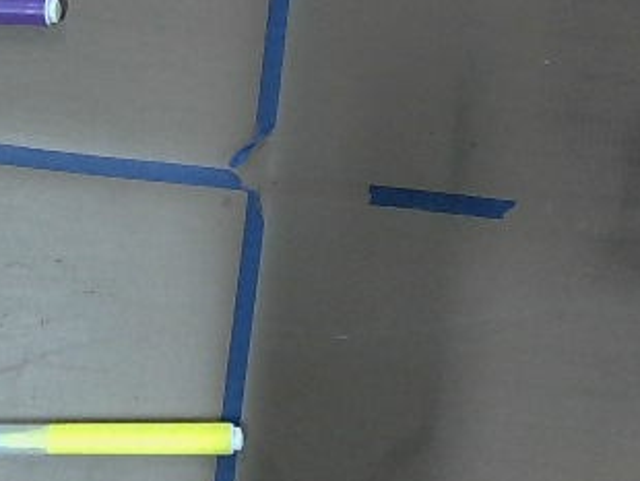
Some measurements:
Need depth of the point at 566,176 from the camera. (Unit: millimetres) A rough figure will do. 491 millimetres
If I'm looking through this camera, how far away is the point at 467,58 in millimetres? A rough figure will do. 479 millimetres
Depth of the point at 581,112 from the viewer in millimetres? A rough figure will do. 487 millimetres
